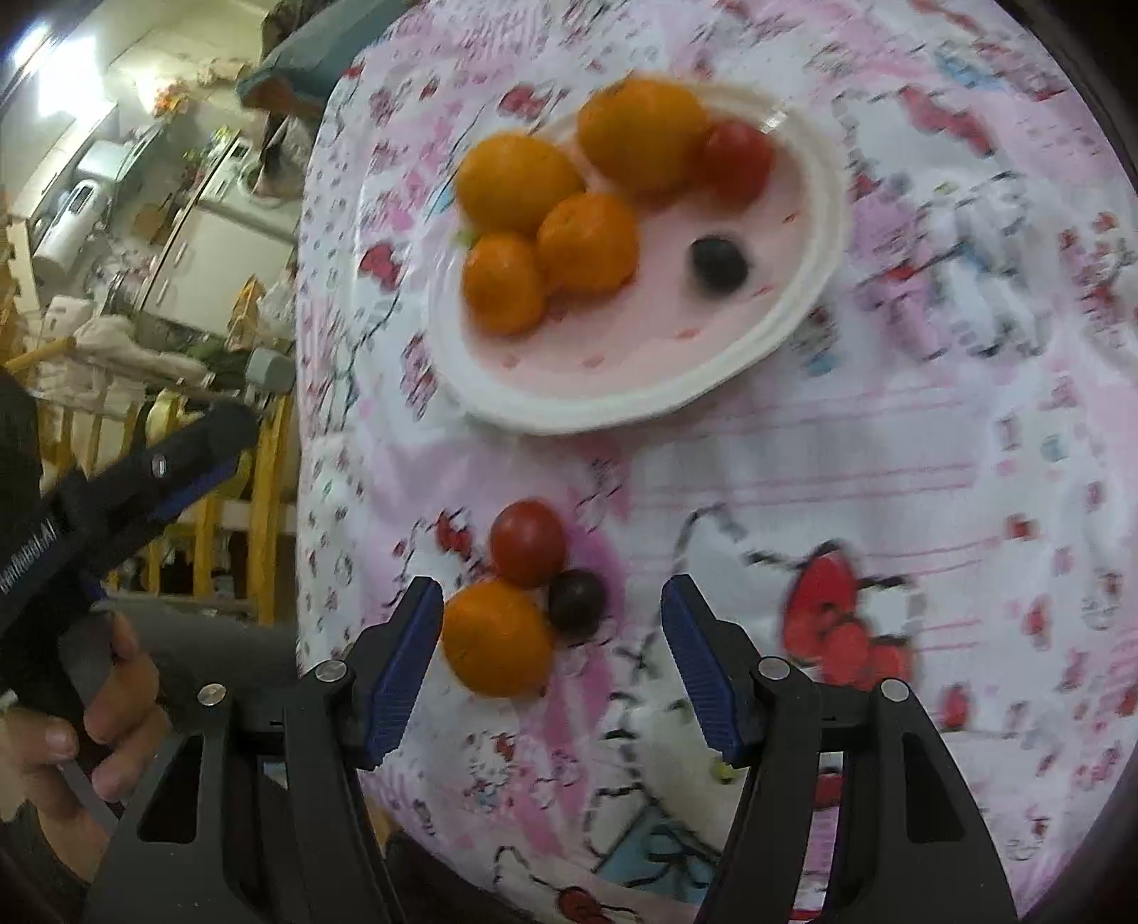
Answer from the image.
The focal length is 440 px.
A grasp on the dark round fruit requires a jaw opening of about 22 millimetres.
